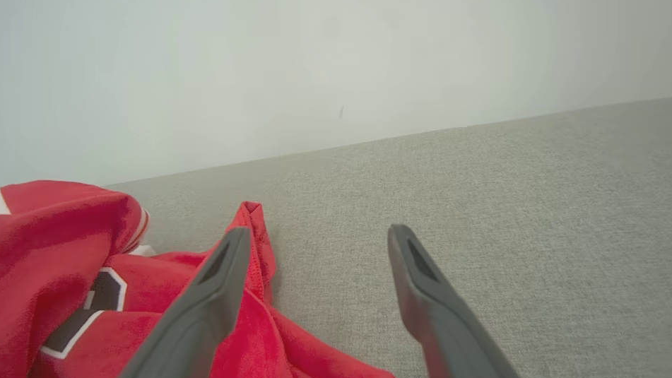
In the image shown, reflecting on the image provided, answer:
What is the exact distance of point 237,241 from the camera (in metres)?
0.098

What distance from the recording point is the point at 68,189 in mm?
235

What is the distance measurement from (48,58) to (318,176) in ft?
1.975

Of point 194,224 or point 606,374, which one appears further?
point 194,224

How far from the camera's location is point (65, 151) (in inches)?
27.56

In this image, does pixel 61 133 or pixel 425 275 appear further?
pixel 61 133

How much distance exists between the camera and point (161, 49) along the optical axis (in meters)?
0.579

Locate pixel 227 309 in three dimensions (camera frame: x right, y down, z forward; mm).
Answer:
(-27, 31, 84)

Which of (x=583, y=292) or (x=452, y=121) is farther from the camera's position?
(x=452, y=121)

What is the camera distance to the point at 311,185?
34.0 centimetres

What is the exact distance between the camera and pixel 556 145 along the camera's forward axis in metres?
0.311

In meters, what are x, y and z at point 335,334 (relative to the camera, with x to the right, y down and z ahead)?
(0.000, 0.081, 0.183)

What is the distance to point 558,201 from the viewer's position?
0.238m

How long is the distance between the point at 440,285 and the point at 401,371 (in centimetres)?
10.1

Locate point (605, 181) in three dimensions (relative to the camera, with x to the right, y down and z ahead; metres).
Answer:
(0.197, -0.006, 0.247)

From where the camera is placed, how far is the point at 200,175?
44.3 cm

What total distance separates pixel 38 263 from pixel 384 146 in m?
0.331

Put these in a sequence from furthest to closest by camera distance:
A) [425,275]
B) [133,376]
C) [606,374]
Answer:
[606,374]
[425,275]
[133,376]

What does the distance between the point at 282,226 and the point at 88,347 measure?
0.154m

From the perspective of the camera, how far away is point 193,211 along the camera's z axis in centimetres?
34.5

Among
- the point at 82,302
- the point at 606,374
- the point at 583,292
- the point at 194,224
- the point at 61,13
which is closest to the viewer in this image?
the point at 606,374

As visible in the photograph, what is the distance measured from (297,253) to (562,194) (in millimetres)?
196

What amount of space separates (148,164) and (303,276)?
586 mm
